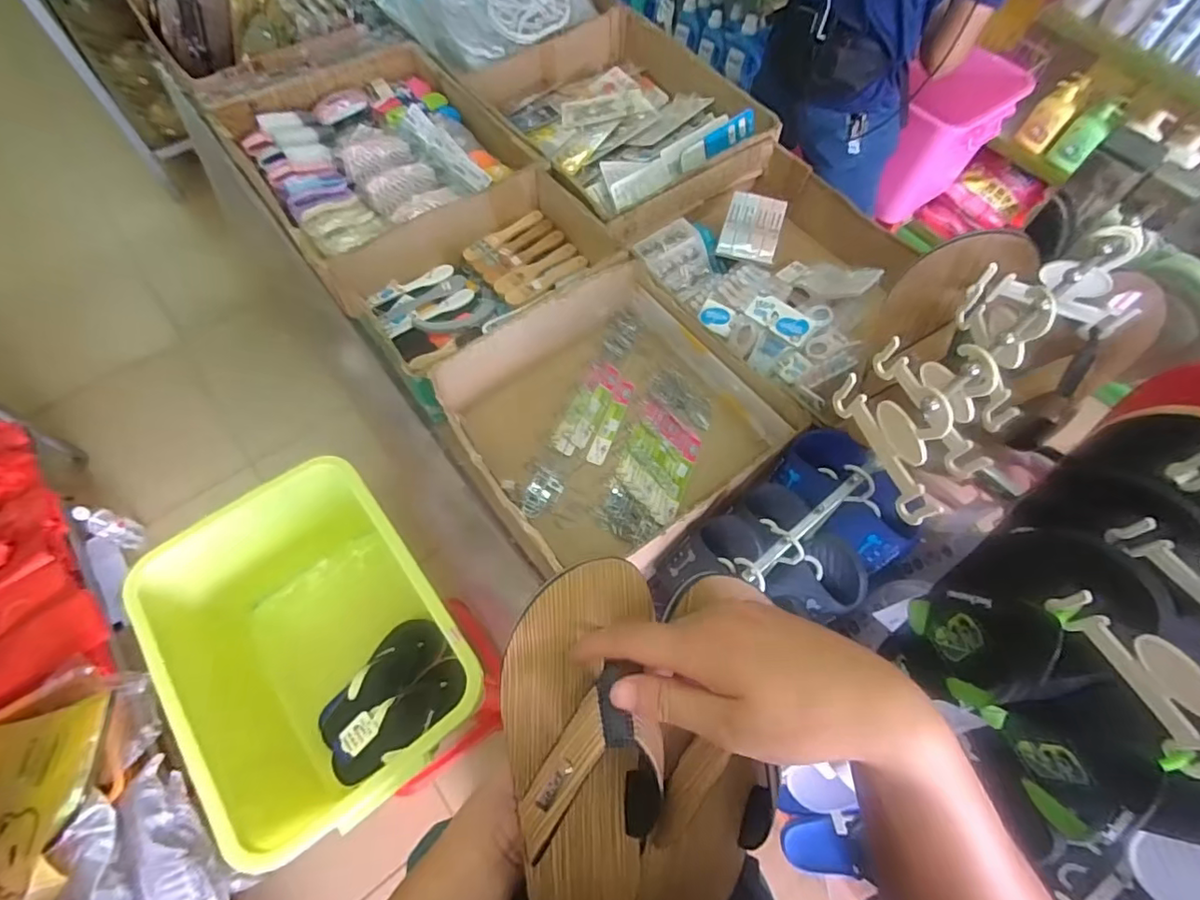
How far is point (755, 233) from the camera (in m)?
1.103
